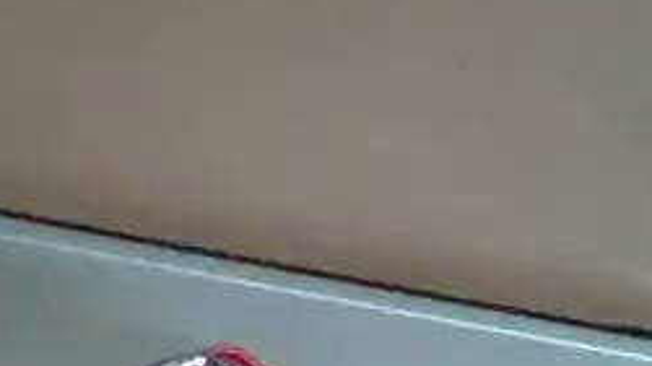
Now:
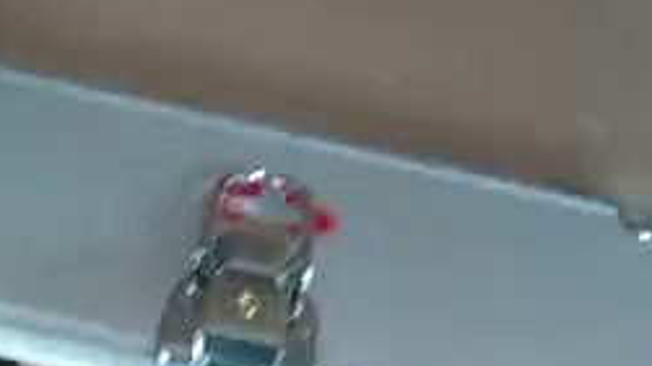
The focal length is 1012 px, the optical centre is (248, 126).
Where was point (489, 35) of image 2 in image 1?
[510, 134]
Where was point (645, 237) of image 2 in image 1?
out of view
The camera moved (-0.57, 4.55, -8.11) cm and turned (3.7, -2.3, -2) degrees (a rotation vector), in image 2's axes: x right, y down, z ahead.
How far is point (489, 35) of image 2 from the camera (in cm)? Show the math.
In image 1: (510, 134)
Lens distortion: small
Without the rotation = (510, 134) rotated by (-3.7, 2.3, 2) degrees = (553, 210)
Shift in y = 210 - 35 = 175 px
Pixels from centre = 210 - 126 = 84 px
Depth = (focal length * move down - pixels from centre * move ahead) / shift = (1012 * 4.55 - 84 * (-8.11)) / 175 = (4604.6 - (-681.24)) / 175 = 5285.84 / 175 = 30.2 cm
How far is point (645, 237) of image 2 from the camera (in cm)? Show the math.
In image 1: out of view, so can't triangulate
Depth ≈ 29.0 cm
